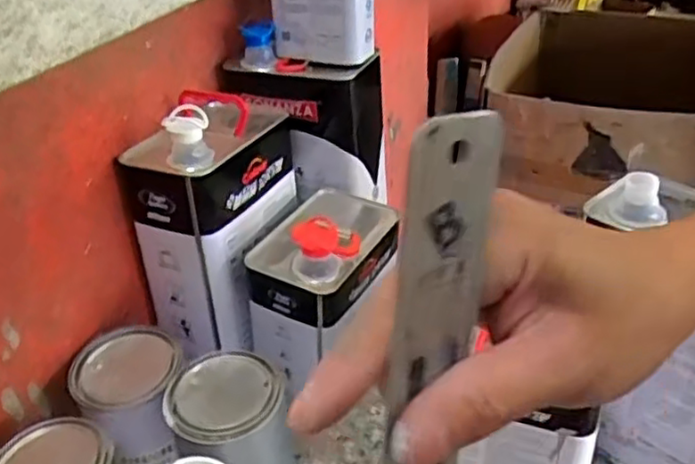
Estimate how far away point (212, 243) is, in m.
0.692
